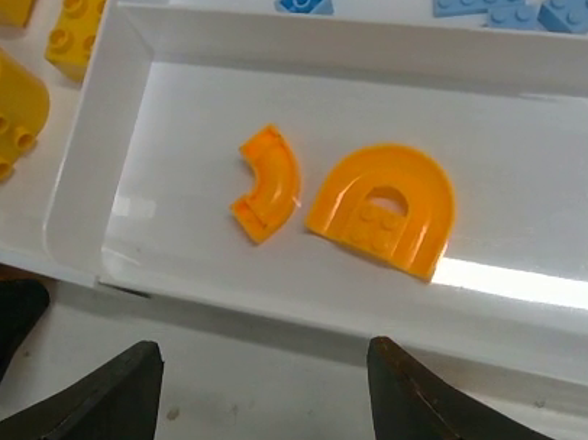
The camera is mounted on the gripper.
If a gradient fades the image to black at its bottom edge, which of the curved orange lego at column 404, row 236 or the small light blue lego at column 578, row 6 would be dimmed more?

The curved orange lego

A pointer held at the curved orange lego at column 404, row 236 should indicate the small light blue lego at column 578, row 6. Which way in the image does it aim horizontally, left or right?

Right

